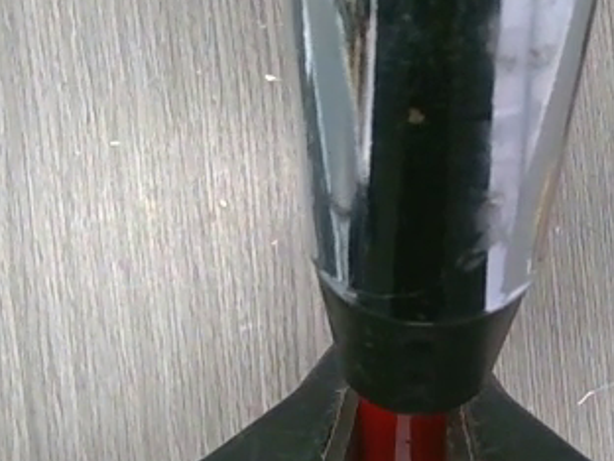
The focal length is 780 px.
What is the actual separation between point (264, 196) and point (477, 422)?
20.6 cm

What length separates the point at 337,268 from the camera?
78 mm

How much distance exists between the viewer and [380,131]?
6.3cm

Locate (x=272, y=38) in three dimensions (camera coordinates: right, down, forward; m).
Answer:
(-0.012, -0.071, 0.293)

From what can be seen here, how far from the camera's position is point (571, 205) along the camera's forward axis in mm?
290

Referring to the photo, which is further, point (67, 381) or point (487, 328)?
point (67, 381)

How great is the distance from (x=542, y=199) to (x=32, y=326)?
256mm

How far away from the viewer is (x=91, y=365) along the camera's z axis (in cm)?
29.4

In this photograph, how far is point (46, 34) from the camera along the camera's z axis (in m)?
0.295

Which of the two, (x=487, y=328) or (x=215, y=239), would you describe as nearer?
(x=487, y=328)

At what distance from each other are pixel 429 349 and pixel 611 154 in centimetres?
23.9

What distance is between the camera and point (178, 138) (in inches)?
11.57

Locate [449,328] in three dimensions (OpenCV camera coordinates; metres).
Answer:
(0.015, 0.010, 0.077)

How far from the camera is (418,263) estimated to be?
0.071 meters

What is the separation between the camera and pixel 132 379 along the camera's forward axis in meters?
0.294

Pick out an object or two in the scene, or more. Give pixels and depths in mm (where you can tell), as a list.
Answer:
- cable lock (422, 69)
- table (52, 168): 295 mm
